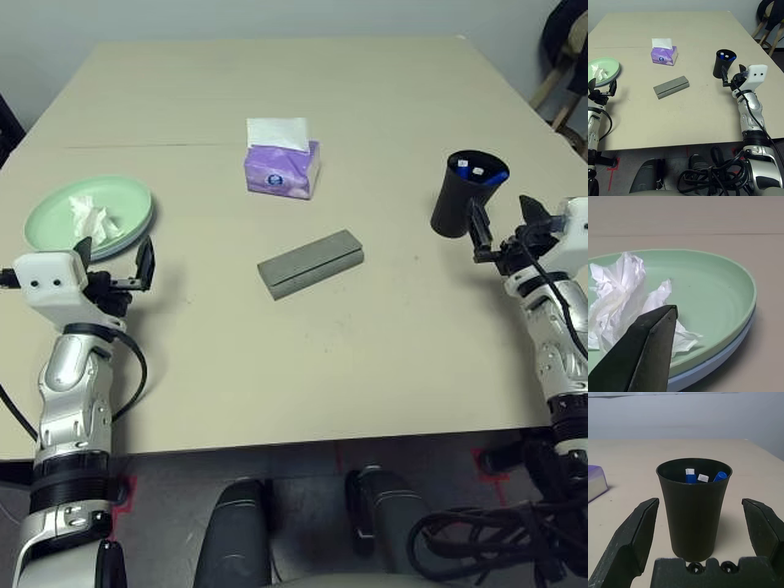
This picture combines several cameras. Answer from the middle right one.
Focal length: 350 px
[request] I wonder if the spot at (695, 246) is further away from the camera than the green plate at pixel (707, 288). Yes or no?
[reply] yes
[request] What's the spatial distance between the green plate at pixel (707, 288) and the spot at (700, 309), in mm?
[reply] about 27 mm
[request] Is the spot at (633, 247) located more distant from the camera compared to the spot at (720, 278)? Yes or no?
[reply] yes
